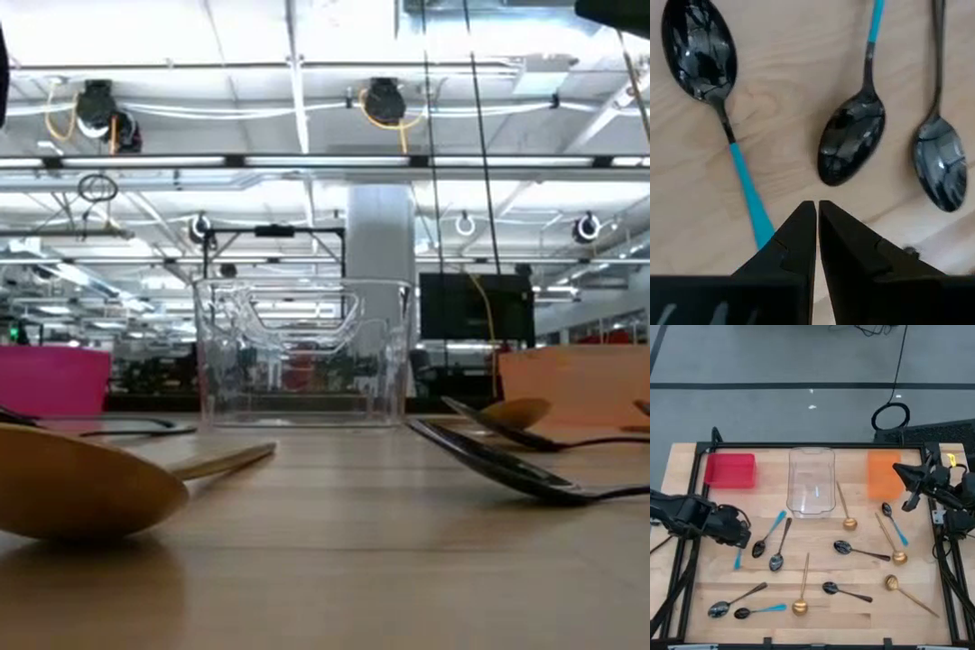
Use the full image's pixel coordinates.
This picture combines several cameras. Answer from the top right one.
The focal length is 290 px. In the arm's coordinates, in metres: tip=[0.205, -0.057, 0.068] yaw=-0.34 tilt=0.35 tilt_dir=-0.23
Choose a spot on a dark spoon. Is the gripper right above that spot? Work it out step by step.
Dark spoon: pixel (939, 157)
Where the gripper would land: (760, 159)
Offset right in the image ≈ 0.122 m
Offset up in the image ≈ -0.005 m
Image right, in the arm's axes = (cos(yaw), sin(yaw)) = (cos(-0.34), sin(-0.34)) = (0.943, -0.333)
Image up, in the arm's axes = (-sin(yaw), cos(yaw)) = (0.333, 0.943)
Move = offset right * image right + offset up * image up = 0.122 * (0.943, -0.333) + (-0.005) * (0.333, 0.943) = (0.113, -0.045) m
Goal = tip + move = (0.205, -0.057) + (0.113, -0.045) = (0.318, -0.102) m
Distance to move = sqrt(0.113^2 + (-0.045)^2) = 0.122 m
Lined up (within 0.02 m)? 0.122 >= 0.02, so no
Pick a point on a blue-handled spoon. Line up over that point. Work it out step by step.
Blue-handled spoon: pixel (717, 108)
Where the gripper would land: (760, 159)
Offset right in the image ≈ -0.024 m
Offset up in the image ≈ 0.032 m
Image right, in the arm's axes = (cos(yaw), sin(yaw)) = (cos(-0.34), sin(-0.34)) = (0.943, -0.333)
Image up, in the arm's axes = (-sin(yaw), cos(yaw)) = (0.333, 0.943)
Move = offset right * image right + offset up * image up = -0.024 * (0.943, -0.333) + 0.032 * (0.333, 0.943) = (-0.012, 0.038) m
Goal = tip + move = (0.205, -0.057) + (-0.012, 0.038) = (0.193, -0.019) m
Distance to move = sqrt((-0.012)^2 + 0.038^2) = 0.040 m
Already lined up (within 0.02 m)? 0.040 >= 0.02, so no
